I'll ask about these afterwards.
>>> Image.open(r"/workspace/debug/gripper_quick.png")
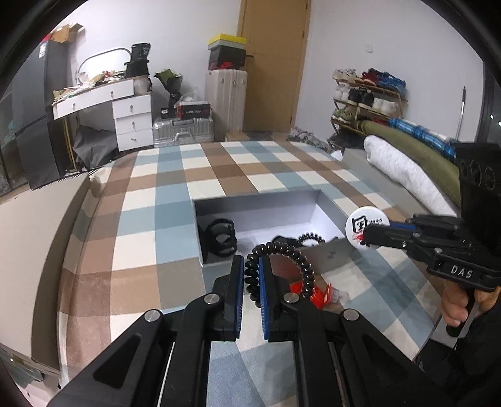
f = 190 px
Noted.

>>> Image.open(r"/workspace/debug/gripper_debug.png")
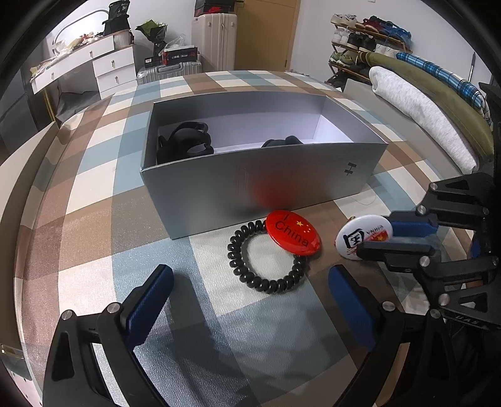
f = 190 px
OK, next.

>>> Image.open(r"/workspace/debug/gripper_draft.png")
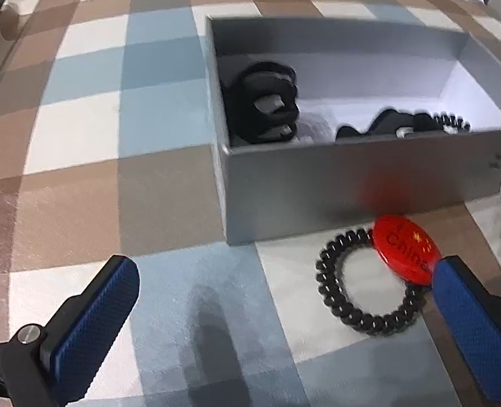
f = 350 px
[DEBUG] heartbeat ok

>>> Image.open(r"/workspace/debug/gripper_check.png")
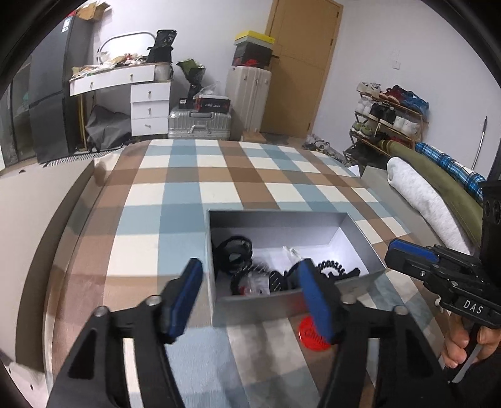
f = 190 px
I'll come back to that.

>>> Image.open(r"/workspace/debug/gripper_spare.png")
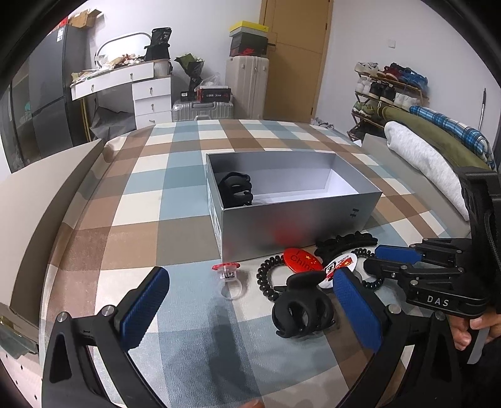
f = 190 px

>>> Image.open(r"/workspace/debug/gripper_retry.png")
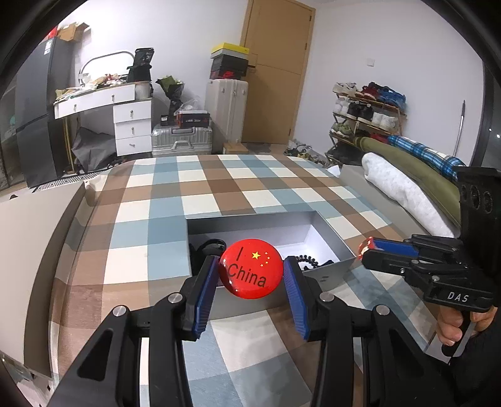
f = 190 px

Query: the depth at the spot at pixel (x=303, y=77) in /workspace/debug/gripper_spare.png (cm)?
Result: Approximately 184.6 centimeters
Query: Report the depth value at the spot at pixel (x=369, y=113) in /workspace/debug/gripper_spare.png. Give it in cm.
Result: Approximately 126.0 centimeters
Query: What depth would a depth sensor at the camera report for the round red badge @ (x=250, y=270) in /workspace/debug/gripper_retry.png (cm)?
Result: Approximately 11.8 centimeters
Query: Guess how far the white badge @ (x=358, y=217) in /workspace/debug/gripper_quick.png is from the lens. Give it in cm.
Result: Approximately 14.8 centimeters
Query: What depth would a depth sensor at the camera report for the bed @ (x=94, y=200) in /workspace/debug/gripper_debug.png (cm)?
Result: Approximately 14.1 centimeters
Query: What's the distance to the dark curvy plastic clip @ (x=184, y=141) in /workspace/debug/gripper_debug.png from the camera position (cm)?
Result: Approximately 13.2 centimeters
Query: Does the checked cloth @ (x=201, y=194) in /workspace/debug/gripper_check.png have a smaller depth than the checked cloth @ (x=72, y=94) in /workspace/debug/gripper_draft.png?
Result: No
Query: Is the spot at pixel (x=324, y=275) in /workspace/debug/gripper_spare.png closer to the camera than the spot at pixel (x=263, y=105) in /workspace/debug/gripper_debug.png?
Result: Yes
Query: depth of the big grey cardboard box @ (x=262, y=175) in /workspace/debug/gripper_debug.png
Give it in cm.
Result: Approximately 11.1 centimeters
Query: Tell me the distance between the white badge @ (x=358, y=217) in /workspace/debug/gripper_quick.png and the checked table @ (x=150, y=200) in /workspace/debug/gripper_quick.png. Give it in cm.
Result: Approximately 31.4 centimeters
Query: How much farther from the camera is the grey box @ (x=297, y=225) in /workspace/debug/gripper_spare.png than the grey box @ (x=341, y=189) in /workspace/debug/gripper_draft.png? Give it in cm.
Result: 2.7 centimeters
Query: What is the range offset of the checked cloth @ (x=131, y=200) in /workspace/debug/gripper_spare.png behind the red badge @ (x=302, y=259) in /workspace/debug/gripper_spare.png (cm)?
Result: Approximately 5.3 centimeters
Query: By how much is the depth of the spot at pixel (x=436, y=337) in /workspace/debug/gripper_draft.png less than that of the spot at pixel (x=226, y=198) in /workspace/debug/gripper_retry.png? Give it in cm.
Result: 24.2 centimeters
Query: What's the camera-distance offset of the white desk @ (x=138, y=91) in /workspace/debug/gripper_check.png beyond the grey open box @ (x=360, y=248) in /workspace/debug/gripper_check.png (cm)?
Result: Approximately 89.4 centimeters
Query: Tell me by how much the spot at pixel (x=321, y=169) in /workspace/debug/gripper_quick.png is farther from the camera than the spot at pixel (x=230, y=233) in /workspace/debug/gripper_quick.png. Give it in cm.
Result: Approximately 28.2 centimeters
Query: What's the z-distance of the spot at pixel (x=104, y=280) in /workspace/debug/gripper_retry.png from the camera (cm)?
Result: Approximately 18.2 centimeters
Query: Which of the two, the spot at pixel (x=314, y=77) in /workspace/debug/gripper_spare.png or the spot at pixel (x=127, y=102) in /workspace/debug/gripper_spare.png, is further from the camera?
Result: The spot at pixel (x=314, y=77) in /workspace/debug/gripper_spare.png
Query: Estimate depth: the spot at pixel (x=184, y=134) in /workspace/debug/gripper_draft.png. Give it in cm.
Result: Approximately 19.9 centimeters
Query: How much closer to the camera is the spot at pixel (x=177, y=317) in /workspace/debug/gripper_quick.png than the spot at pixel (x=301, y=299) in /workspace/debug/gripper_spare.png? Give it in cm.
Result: 5.0 centimeters
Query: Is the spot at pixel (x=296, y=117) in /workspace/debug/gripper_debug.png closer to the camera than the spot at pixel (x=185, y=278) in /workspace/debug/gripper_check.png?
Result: No
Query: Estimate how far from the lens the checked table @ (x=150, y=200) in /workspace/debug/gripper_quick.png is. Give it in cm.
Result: Approximately 30.8 centimeters
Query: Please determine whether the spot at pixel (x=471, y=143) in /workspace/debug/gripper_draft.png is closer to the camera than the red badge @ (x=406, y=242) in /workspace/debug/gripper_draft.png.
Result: Yes
